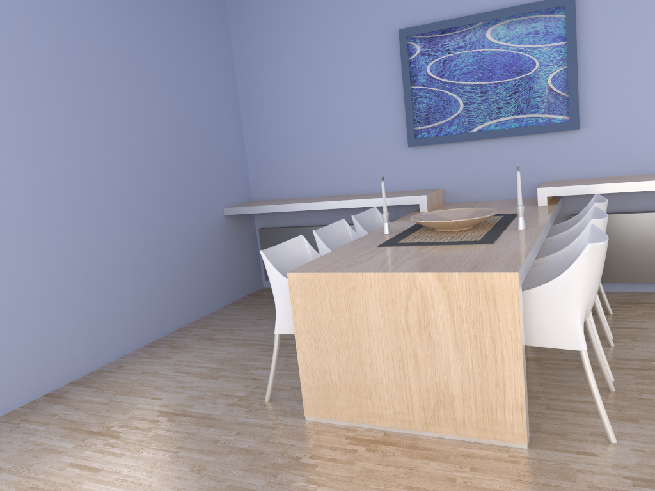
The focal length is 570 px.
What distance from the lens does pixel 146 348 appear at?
13.2 feet

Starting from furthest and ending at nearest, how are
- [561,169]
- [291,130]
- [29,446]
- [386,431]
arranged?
1. [291,130]
2. [561,169]
3. [29,446]
4. [386,431]

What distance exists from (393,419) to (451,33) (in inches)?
118

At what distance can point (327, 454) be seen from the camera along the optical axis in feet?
7.74

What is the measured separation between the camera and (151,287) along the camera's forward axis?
4.17 m

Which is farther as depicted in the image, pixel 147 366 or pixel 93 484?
pixel 147 366

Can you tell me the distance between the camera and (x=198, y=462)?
2411 mm

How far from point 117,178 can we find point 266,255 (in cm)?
159

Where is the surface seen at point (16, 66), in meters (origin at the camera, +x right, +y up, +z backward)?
(-1.78, 1.02, -3.25)

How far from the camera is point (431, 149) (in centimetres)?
453

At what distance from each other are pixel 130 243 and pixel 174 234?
17.9 inches

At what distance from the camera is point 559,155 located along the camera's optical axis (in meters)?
4.13

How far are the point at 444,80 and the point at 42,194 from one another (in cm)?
291

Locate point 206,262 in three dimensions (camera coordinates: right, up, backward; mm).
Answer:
(-1008, -142, -4740)

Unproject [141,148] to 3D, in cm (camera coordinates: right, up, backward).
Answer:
(-135, 71, -411)

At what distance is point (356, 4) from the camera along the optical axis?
4560 millimetres

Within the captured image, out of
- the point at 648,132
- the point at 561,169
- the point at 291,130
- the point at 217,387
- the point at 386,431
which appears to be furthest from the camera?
the point at 291,130

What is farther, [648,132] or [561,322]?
[648,132]

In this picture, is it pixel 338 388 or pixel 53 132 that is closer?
pixel 338 388

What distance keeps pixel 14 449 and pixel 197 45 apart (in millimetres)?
3320

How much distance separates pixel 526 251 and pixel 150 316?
278 centimetres

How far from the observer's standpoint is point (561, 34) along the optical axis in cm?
391

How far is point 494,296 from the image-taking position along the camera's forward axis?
2.18 metres
